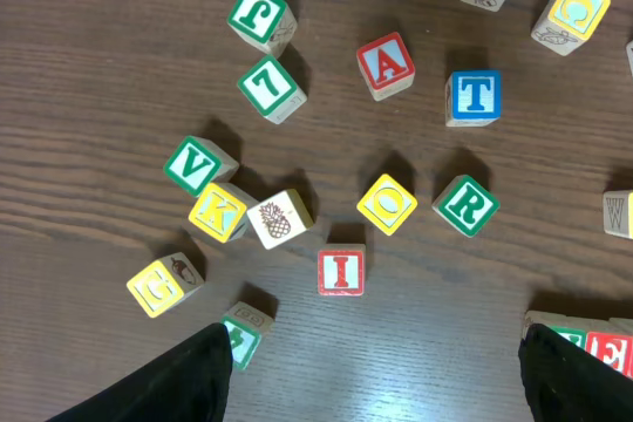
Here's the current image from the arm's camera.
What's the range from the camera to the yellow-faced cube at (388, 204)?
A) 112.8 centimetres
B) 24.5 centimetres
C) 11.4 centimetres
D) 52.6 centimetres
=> B
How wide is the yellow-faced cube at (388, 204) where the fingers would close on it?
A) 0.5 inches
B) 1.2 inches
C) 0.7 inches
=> B
